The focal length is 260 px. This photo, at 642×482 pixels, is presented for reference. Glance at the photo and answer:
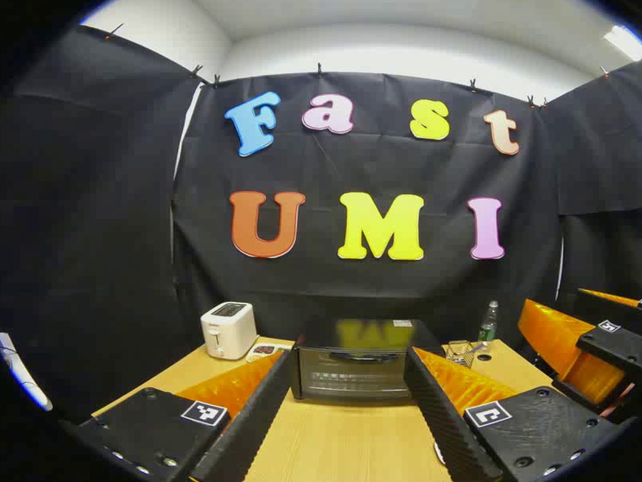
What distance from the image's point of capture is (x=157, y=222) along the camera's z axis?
0.810 meters

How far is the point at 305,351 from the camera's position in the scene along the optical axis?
0.458m

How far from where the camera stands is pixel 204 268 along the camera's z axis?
0.933 m

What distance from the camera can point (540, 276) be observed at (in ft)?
2.465

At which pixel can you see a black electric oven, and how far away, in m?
(352,362), 0.450 m

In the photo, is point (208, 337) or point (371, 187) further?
point (371, 187)

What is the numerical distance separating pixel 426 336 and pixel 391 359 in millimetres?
108

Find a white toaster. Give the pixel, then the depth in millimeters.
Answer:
(228,330), 644 millimeters

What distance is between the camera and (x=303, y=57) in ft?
3.197

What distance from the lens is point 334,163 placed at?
927mm

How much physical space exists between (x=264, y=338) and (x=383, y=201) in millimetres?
716

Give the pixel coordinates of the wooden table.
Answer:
(341, 453)

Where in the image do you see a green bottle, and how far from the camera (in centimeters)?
(488,322), 61.3 centimeters

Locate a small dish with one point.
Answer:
(262, 350)

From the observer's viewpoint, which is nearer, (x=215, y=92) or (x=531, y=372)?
(x=531, y=372)

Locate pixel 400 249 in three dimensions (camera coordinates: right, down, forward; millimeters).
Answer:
(283, 35, 876)

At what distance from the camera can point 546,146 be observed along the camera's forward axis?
75.9cm

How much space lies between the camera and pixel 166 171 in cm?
83.0

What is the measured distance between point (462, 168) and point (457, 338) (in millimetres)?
767

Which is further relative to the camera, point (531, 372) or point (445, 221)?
point (445, 221)

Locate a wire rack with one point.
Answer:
(461, 352)

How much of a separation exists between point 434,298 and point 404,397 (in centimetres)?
50.0

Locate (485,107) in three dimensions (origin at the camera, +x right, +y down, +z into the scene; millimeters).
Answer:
(747, -736, 857)
